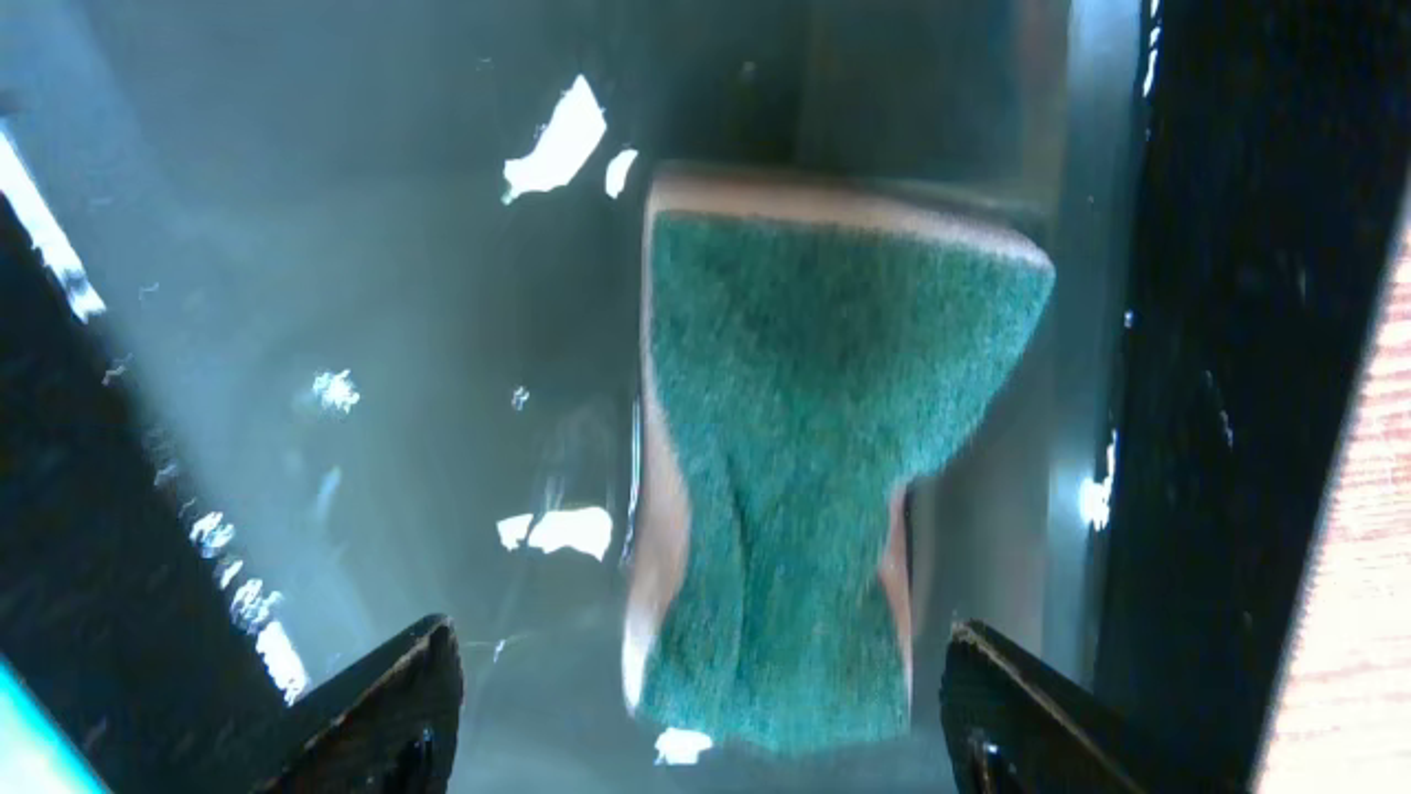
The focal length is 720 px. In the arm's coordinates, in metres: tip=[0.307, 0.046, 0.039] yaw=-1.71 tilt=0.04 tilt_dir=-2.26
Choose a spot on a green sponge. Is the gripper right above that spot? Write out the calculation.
Green sponge: at (816, 442)
Where the gripper would land: (695, 577)
Offset right in the image ≈ 0.017 m
Offset up in the image ≈ 0.024 m
Image right, in the arm's axes = (cos(yaw), sin(yaw)) = (cos(-1.71), sin(-1.71)) = (-0.139, -0.990)
Image up, in the arm's axes = (-sin(yaw), cos(yaw)) = (0.990, -0.139)
Move = offset right × image right + offset up × image up = 0.017 × (-0.139, -0.990) + 0.024 × (0.990, -0.139) = (0.021, -0.020) m
New position = tip + move = (0.307, 0.046) + (0.021, -0.020) = (0.328, 0.026) m
Distance to move = √(0.021² + (-0.020)²) = 0.029 m
Lined up (within 0.02 m)? 0.029 ≥ 0.02, so no
